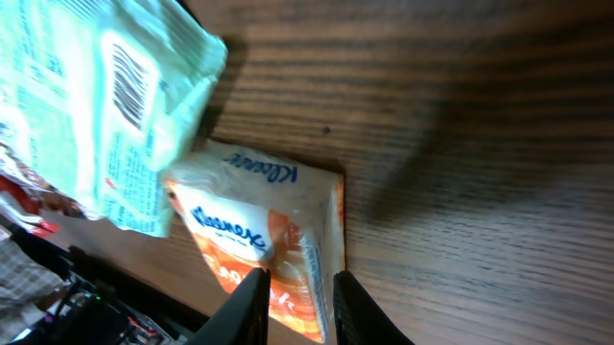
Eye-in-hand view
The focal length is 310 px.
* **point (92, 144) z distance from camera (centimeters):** 11.0
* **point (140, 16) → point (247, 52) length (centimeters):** 2.6
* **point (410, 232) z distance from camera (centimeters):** 9.2
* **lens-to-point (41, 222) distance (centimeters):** 18.0
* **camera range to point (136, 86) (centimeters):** 8.0
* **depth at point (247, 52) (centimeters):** 7.8
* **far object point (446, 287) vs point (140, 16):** point (446, 287)
